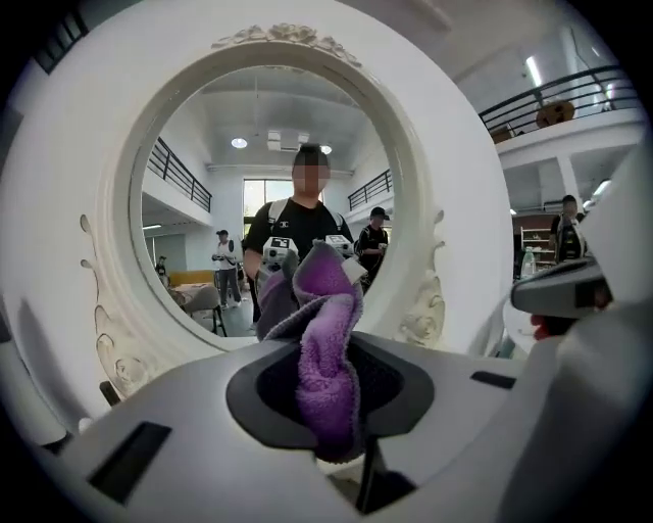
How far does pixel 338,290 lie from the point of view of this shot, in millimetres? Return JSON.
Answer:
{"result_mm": 102}
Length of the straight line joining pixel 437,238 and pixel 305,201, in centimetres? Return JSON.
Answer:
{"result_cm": 55.5}
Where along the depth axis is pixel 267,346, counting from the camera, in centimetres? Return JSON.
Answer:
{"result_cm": 7.9}
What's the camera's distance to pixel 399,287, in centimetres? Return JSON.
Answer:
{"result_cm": 23.0}
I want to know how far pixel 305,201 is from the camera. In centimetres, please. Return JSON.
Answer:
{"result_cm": 66.8}
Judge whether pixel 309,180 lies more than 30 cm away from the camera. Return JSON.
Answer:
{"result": true}
